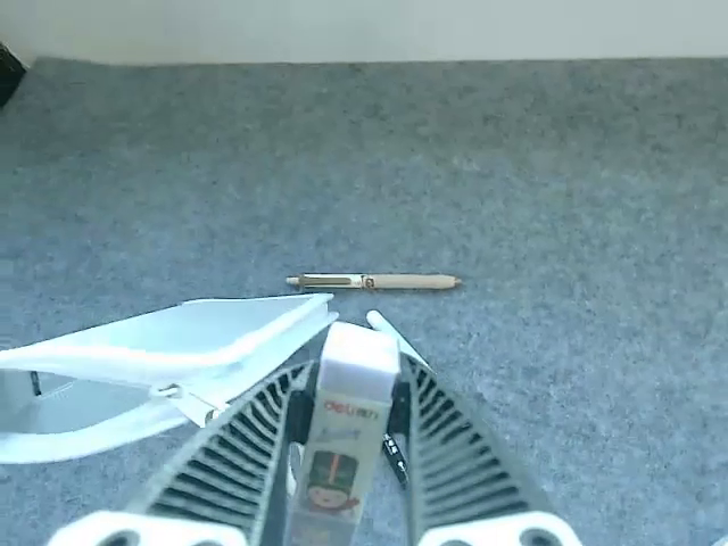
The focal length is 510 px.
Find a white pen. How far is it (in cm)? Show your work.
Pixel: (309, 279)
Edge pixels: (287, 282), (461, 282)
Apparent span = 461 - 287 = 174 px
True span ≈ 14.4 cm
Distance = focal length * true span / apparent span = 510 * 14.4 / 174 = 42.2 cm
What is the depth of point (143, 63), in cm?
61.2
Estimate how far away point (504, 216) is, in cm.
40.8
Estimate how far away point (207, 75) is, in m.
0.570
